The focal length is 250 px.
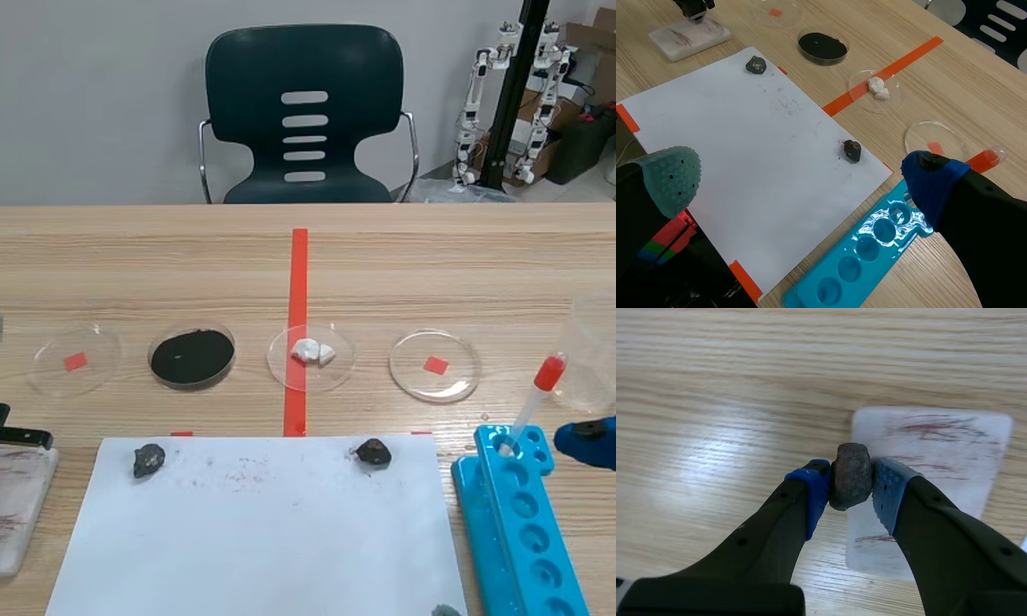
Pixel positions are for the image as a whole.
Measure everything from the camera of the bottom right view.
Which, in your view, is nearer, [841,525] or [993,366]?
[993,366]

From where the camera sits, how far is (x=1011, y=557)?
65 mm

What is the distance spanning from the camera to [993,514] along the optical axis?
0.130 metres

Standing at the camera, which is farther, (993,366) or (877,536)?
(877,536)

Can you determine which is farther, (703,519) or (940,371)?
(703,519)

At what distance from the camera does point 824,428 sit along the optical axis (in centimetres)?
12.6

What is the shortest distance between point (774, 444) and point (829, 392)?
4.2 centimetres

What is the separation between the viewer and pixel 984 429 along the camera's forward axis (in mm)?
101

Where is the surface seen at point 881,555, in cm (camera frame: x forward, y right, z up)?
(13.9, 3.2, -4.9)

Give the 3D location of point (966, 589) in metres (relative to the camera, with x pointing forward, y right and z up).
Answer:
(0.072, 0.042, -0.036)

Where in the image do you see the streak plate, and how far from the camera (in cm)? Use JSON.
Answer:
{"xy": [950, 446], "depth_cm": 10.6}

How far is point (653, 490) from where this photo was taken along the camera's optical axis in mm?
175

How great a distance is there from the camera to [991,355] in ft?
0.318

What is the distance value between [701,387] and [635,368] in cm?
3.8

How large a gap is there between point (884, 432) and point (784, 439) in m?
0.053

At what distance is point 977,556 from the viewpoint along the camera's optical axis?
0.225 ft

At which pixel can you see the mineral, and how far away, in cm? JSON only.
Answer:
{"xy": [850, 475], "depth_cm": 12.2}

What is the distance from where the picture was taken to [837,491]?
125 millimetres

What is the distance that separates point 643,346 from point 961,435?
0.509ft
